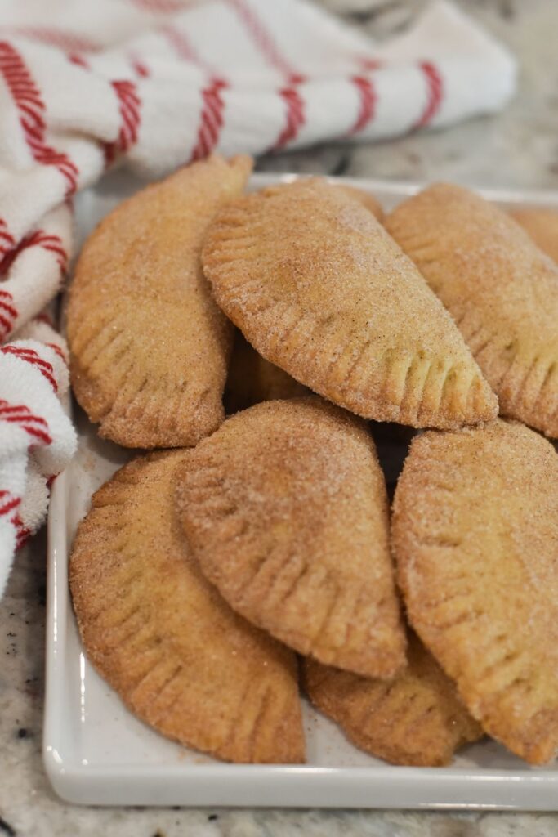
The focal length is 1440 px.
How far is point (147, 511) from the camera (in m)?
0.476
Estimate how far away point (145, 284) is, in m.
0.514
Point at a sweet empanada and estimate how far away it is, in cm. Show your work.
Position in the image: (176, 627)
Edge pixels: (95, 494), (261, 760)
Apparent size = sqrt((261 - 95)**2 + (760 - 494)**2) = 314 px
Actual size ~ 9.8 cm
Depth = focal length * actual size / apparent size = 1440 * 9.8 / 314 = 44.9 cm
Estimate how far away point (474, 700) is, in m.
0.427
